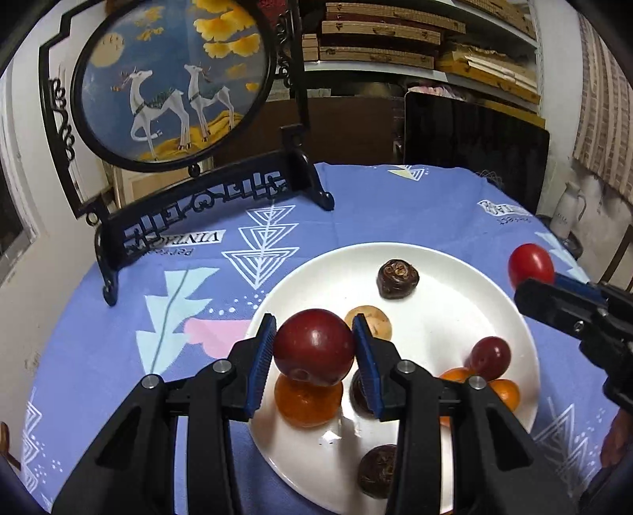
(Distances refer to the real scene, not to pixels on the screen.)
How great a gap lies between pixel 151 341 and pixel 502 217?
0.56m

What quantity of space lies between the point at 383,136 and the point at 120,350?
1145 millimetres

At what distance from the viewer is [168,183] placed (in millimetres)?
1001

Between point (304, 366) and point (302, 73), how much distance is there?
40.1 centimetres

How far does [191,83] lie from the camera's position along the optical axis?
23.6 cm

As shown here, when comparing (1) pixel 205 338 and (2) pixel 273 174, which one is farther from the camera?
(2) pixel 273 174

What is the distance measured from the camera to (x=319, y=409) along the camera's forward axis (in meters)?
0.13

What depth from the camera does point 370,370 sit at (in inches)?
3.18

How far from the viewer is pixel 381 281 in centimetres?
23.5

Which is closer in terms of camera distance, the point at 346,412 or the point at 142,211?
the point at 346,412

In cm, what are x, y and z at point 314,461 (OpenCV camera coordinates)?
(0.1, 13.5, 12.2)

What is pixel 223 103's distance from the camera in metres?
0.28

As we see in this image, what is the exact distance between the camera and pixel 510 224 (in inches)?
12.78

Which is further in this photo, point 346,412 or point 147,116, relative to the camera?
point 147,116

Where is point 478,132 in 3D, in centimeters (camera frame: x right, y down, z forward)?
(76.4, -59.2, 81.3)

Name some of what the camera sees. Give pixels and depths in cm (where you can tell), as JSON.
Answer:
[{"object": "tan round fruit", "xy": [374, 319]}, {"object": "black-framed round deer screen", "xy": [170, 79], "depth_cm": 21.6}, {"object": "small dark red fruit", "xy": [489, 357], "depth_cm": 14.2}, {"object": "dark red plum", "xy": [315, 347], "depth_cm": 10.1}, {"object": "white plate", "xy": [435, 285], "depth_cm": 23.8}]

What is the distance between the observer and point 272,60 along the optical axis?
26.8cm

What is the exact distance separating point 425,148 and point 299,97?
0.82 metres
